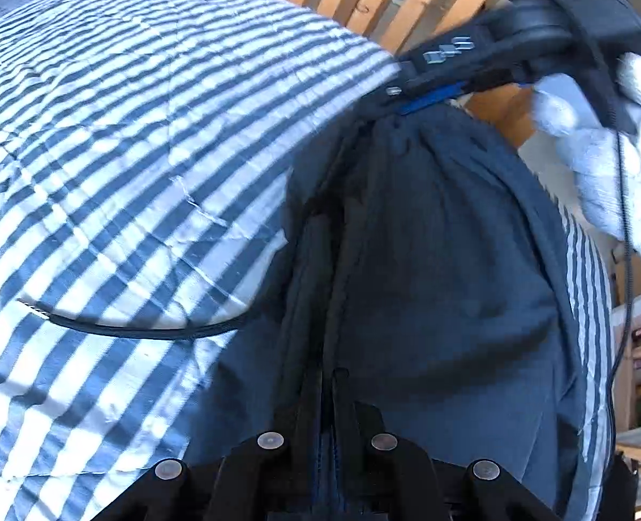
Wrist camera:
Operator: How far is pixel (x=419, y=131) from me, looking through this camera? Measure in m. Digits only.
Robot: 0.225
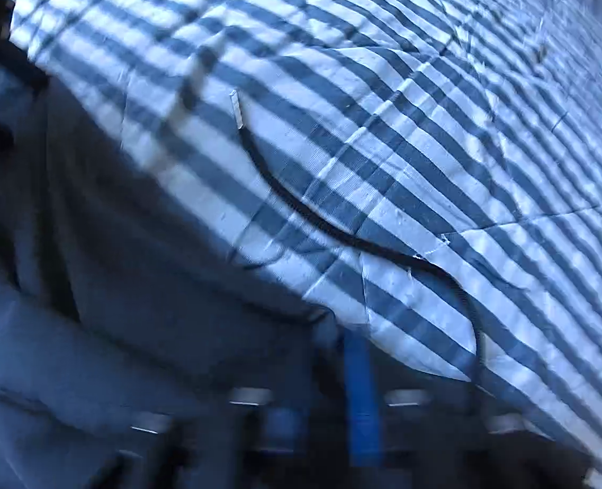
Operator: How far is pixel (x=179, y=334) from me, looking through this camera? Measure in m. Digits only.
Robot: 0.114
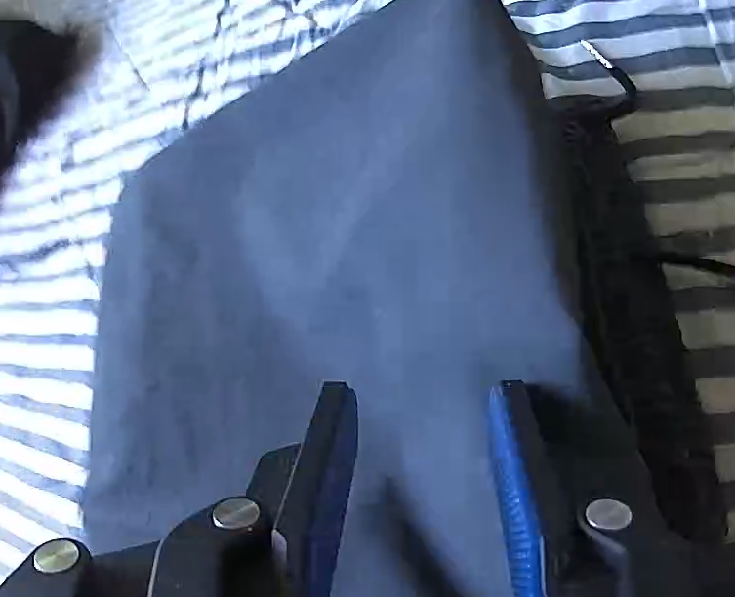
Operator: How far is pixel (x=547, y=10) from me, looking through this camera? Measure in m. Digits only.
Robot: 0.243
